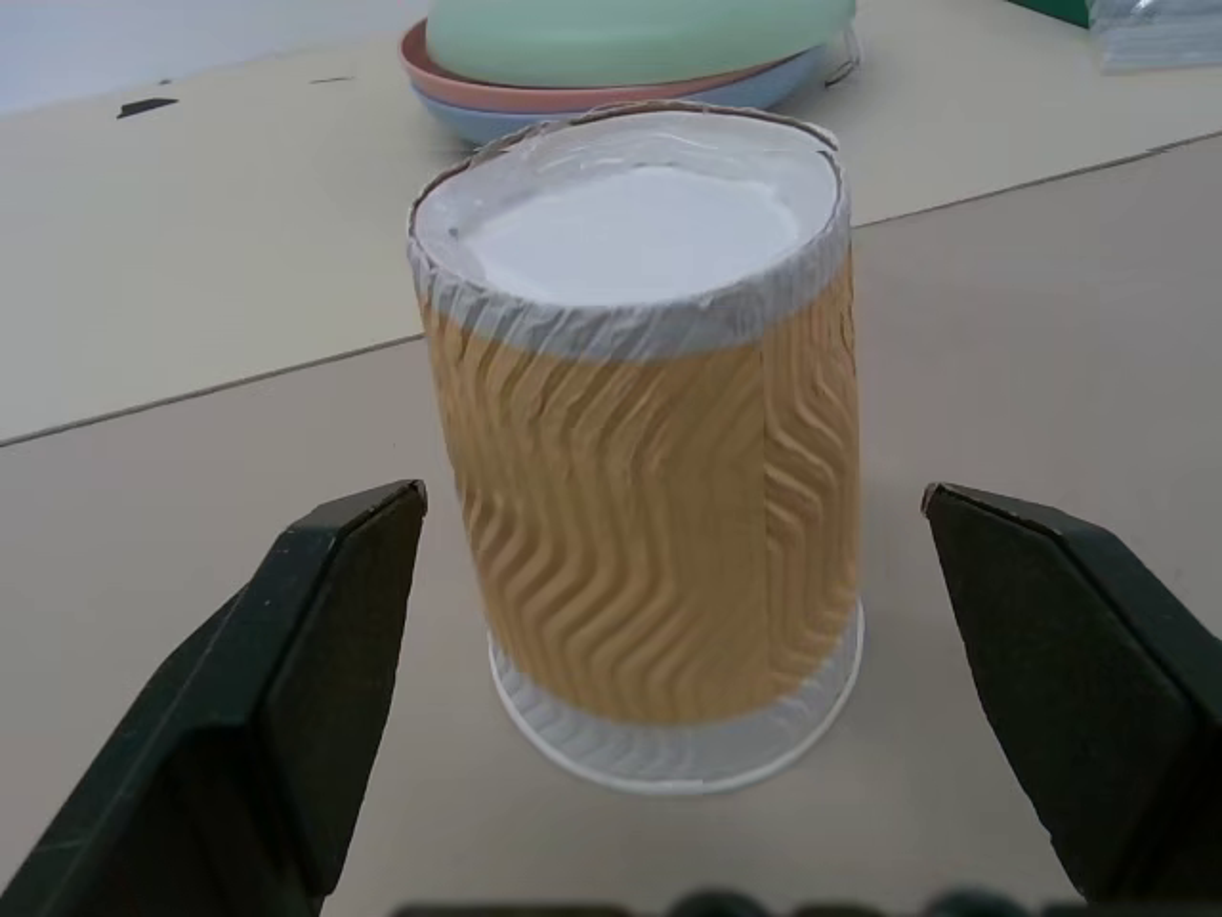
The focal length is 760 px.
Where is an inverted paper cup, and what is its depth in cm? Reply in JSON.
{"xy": [638, 449], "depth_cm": 9.0}
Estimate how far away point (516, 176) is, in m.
0.114
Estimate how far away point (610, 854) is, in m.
0.111
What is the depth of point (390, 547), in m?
0.092
